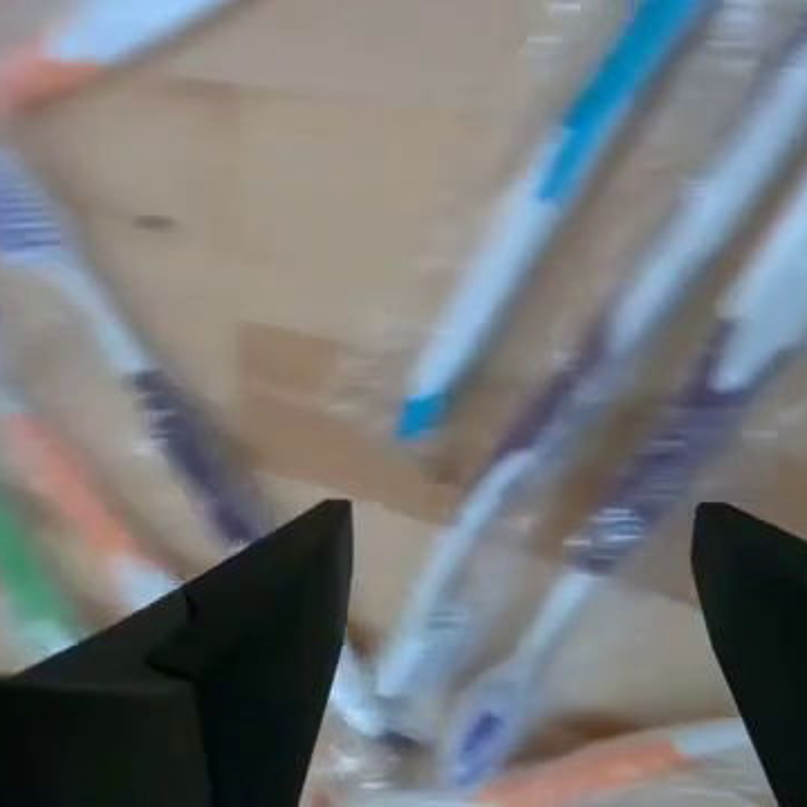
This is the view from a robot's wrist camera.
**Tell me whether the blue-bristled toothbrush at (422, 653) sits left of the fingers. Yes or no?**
Yes

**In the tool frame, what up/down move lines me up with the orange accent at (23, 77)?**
Up 0.068 metres

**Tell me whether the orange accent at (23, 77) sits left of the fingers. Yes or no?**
Yes

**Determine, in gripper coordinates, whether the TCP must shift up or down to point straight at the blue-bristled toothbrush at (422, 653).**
Down

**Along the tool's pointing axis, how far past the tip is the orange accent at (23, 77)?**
Around 0.091 metres

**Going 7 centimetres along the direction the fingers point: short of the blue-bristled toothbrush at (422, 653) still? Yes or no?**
No

